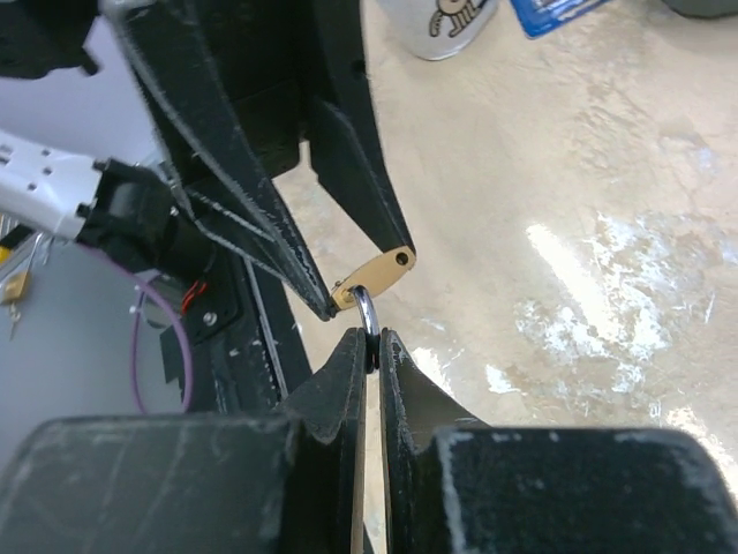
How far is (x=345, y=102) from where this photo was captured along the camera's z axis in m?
0.172

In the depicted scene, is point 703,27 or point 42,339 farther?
point 42,339

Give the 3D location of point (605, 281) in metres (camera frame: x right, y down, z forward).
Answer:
(0.160, -0.002, 0.318)

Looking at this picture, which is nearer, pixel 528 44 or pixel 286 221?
pixel 286 221

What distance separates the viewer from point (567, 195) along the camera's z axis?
0.354 meters

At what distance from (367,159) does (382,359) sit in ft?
0.312

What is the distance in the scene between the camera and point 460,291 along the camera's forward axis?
1.209 feet

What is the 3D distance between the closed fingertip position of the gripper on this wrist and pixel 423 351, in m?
0.222

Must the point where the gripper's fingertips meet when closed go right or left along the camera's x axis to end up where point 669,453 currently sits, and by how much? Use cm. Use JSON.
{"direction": "right", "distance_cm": 2.2}

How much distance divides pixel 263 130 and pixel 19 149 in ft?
0.951

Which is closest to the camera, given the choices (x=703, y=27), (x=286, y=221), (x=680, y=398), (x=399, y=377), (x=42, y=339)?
(x=399, y=377)

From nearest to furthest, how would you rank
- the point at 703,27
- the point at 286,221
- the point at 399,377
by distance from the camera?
the point at 399,377
the point at 286,221
the point at 703,27

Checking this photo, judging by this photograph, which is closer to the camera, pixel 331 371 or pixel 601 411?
pixel 331 371

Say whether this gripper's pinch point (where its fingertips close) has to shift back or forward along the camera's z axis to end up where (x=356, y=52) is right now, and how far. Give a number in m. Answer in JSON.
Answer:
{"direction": "forward", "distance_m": 0.019}

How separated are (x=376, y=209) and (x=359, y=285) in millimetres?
36

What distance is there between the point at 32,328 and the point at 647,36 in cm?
84.8

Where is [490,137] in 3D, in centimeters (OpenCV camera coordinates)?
(10.2, -13.2, 41.0)

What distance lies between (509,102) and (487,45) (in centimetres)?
8.3

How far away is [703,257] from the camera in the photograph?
0.293 metres

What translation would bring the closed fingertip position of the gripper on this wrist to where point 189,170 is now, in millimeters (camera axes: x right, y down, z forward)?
(-74, -63, 31)

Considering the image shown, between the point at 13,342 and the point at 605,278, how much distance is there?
32.17 inches

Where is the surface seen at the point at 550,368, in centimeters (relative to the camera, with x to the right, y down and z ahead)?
(12.0, 5.9, 31.4)

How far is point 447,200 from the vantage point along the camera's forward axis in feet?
1.336

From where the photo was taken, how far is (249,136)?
194mm

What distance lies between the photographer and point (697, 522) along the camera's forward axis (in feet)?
0.096

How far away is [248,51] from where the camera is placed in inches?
6.54

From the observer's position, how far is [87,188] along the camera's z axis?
386mm
